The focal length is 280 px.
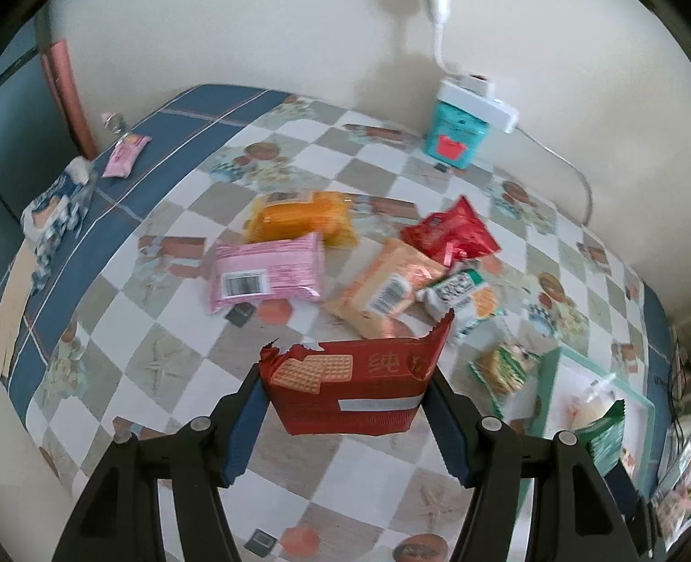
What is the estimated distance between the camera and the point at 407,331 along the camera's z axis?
0.803 feet

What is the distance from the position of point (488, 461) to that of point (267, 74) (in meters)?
0.621

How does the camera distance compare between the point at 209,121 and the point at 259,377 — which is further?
the point at 209,121

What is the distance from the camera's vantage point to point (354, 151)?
0.366 m

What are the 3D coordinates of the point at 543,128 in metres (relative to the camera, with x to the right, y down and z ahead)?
(0.306, -0.243, 0.308)

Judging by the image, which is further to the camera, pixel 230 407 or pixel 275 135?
pixel 275 135

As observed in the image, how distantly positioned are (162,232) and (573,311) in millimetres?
518

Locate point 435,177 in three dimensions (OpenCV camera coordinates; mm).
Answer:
(126, -146, 361)

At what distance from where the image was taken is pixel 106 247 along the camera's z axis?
0.247 m

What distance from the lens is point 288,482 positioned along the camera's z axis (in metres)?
0.171

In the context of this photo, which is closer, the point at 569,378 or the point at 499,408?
the point at 499,408

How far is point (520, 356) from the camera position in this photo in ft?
0.727

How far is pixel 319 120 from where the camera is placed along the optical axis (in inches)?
15.82

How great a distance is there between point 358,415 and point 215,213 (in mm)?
272

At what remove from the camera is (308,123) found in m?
0.393

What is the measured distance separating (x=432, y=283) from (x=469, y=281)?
0.039 metres

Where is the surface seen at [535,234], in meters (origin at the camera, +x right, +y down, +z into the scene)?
(0.276, -0.071, 0.339)

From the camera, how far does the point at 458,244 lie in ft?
0.854

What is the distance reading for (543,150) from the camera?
337 mm

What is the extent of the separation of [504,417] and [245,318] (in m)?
0.256

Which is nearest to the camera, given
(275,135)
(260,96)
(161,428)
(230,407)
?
(230,407)

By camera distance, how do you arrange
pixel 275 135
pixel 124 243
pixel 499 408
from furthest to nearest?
pixel 275 135, pixel 124 243, pixel 499 408

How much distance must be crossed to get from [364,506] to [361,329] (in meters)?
0.147
